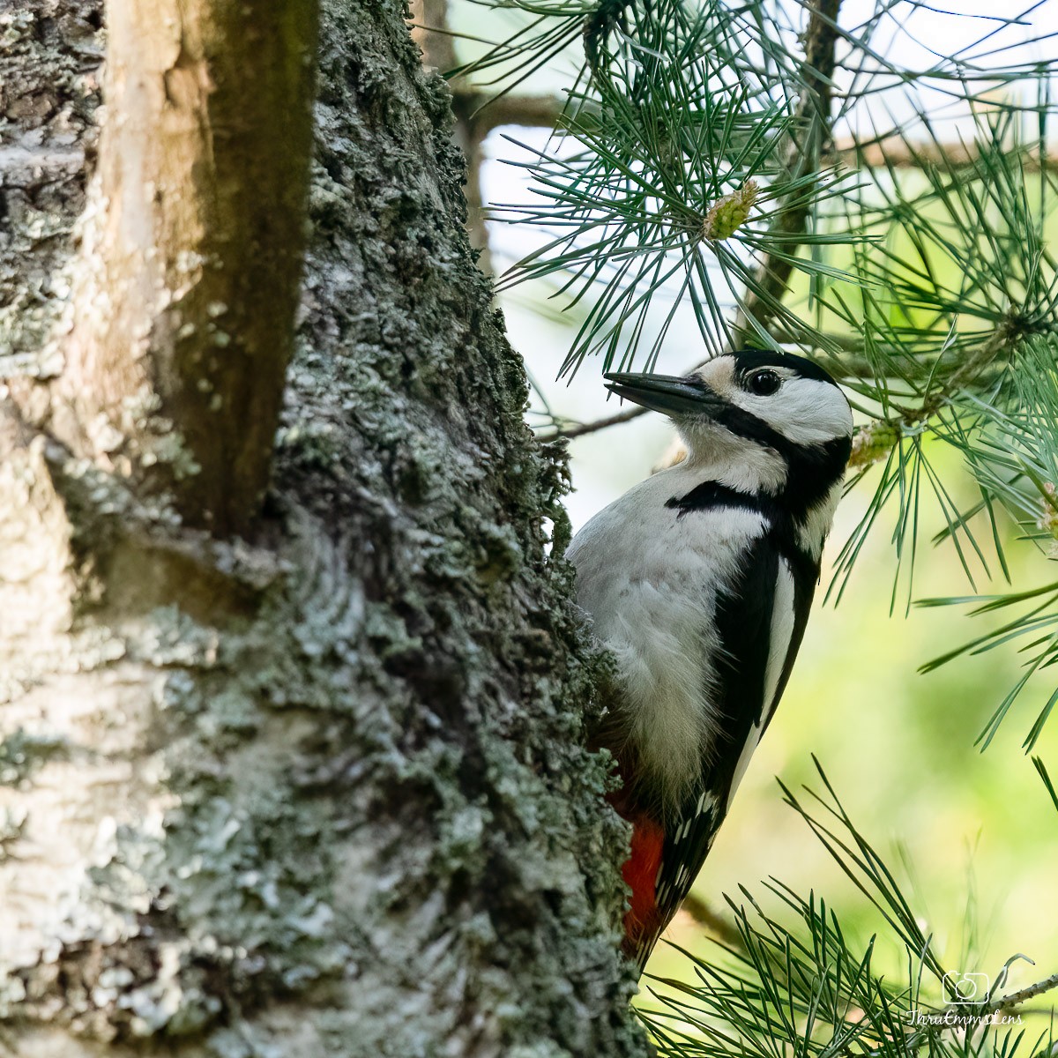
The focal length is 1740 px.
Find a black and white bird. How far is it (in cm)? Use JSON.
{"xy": [707, 599], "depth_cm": 39.6}
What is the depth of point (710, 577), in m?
0.397
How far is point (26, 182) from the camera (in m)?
0.292
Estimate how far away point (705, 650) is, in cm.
39.4
